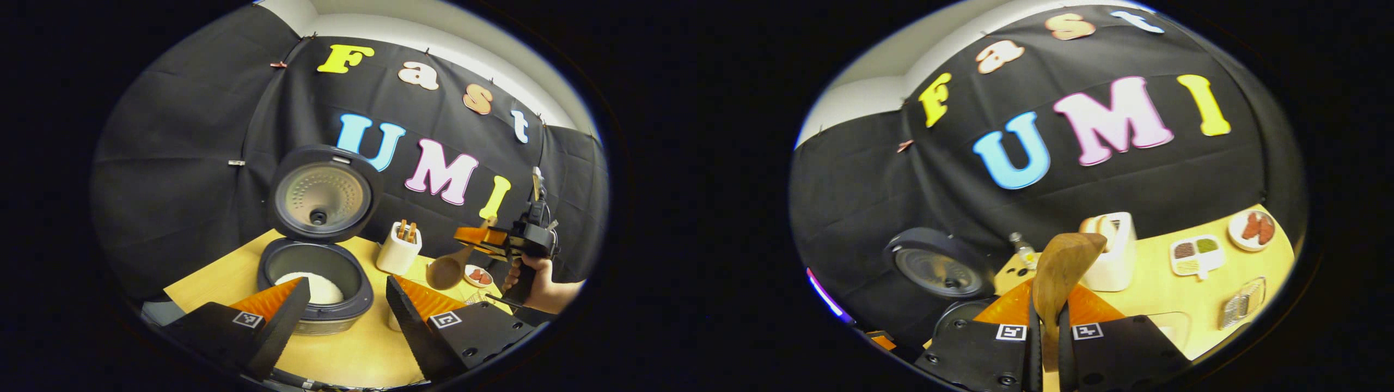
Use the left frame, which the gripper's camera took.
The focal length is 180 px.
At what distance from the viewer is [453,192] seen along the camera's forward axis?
31.27 inches

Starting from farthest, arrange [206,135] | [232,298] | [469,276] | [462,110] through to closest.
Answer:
[462,110] > [469,276] > [206,135] > [232,298]

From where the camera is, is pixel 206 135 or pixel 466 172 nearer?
pixel 206 135

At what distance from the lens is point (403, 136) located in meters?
0.785

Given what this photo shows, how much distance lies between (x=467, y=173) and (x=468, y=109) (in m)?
0.436

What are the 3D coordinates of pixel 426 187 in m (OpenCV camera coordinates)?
(0.399, -0.067, 0.818)

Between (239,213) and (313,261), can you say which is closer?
(313,261)

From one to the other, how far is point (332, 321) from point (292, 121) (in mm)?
952

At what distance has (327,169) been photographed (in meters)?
0.321

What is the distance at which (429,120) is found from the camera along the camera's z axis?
0.741m

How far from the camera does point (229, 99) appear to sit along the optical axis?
0.556 m

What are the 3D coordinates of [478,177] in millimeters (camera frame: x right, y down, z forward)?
(719, -134, 752)

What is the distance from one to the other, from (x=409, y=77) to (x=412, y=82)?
52mm

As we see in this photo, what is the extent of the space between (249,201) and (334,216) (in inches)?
28.48

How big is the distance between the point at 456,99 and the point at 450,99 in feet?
0.122

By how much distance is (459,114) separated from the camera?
69.5 cm

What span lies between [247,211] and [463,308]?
1.058 meters

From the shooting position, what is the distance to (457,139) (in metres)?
0.733

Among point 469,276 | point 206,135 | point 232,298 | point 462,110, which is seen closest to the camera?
point 232,298

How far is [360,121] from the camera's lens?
801 mm

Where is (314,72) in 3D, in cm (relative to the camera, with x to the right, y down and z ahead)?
(-19.4, -85.1, 75.0)

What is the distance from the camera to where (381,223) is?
0.888 metres

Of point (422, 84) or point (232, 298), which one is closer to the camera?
point (232, 298)
